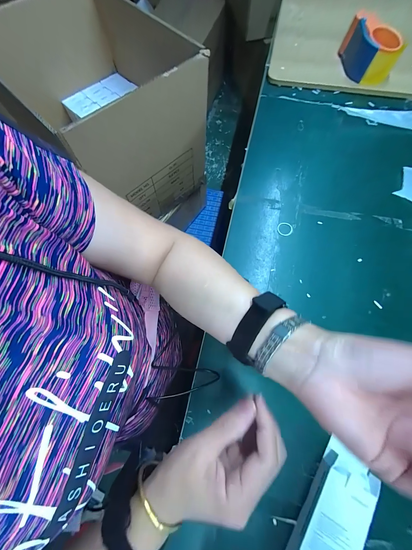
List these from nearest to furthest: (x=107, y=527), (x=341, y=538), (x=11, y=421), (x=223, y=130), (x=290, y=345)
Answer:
(x=11, y=421), (x=290, y=345), (x=107, y=527), (x=341, y=538), (x=223, y=130)

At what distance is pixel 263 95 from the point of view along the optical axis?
1.902 feet

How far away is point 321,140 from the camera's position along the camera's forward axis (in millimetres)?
530

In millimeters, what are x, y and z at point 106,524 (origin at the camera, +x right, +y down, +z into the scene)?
(-97, 245, 211)

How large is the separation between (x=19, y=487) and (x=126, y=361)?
0.306 feet

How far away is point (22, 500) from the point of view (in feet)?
0.45

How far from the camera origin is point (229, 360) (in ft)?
1.22

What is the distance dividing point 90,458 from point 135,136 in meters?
0.69

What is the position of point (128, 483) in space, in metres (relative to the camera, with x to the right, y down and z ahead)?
(-0.084, 0.228, 0.235)

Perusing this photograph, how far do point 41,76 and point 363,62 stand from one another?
0.85m

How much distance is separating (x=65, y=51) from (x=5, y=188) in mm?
795

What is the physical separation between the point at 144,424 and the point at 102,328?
0.26 meters

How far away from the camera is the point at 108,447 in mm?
190

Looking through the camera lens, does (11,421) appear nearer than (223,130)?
Yes

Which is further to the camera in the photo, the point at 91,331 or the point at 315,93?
the point at 315,93

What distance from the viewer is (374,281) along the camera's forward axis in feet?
1.35

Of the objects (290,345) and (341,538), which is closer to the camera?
(290,345)

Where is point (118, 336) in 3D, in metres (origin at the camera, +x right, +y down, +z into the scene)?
(-0.074, 0.053, 0.189)

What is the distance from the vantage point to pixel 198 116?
1.753ft

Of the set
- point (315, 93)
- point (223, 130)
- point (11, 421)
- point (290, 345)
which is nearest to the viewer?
point (11, 421)

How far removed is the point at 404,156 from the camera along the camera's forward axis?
0.49 m

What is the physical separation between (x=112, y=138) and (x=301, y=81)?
1.760ft

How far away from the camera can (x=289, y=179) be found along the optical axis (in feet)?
1.64
